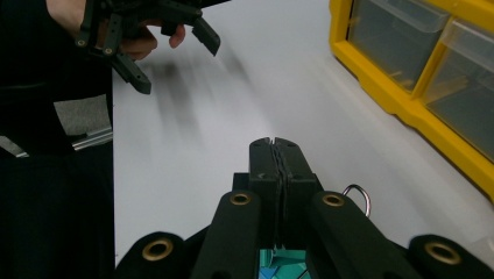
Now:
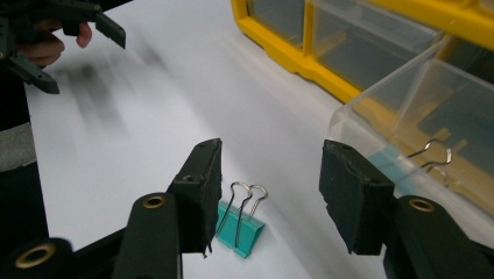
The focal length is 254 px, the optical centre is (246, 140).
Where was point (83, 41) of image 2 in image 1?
[175, 41]
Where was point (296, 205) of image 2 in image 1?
hidden
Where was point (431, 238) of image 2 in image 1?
on the gripper
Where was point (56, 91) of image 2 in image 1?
[148, 91]
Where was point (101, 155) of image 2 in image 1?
[175, 161]
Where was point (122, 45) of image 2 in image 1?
[213, 53]
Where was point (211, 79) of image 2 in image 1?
[295, 102]
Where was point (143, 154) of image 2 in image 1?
[216, 170]
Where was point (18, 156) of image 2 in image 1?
[84, 124]
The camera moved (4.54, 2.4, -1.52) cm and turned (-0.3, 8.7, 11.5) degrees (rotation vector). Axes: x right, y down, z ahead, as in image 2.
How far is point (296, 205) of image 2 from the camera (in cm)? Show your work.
In image 1: hidden, so can't triangulate
Depth by eye ~ 20.9 cm
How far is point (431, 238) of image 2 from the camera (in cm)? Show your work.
In image 1: it moves with the camera, so can't triangulate
Depth by eye ~ 5.5 cm
